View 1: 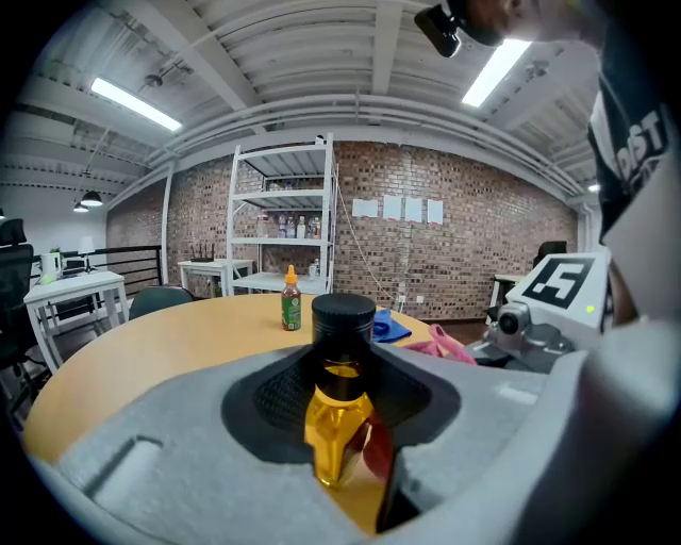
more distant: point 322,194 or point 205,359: point 322,194
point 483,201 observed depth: 5.6ft
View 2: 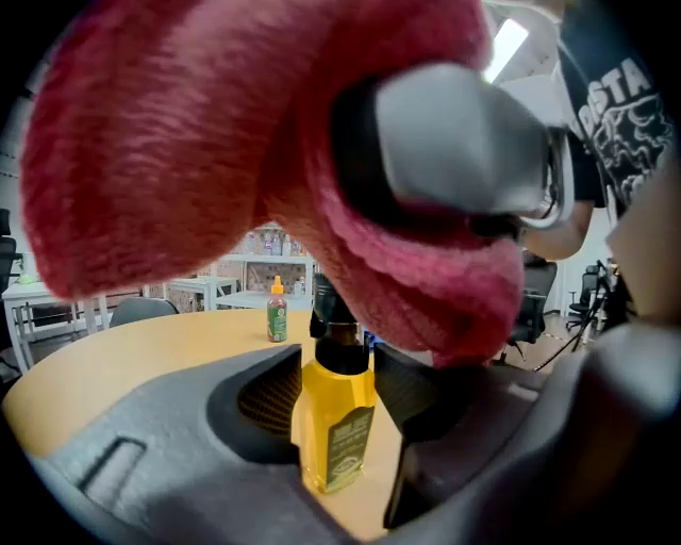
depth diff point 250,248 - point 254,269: -1.5ft
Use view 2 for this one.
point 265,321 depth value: 1.8ft
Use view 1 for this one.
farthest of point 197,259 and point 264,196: point 197,259
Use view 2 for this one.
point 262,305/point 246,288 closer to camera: point 262,305
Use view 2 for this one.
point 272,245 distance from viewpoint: 4.6ft
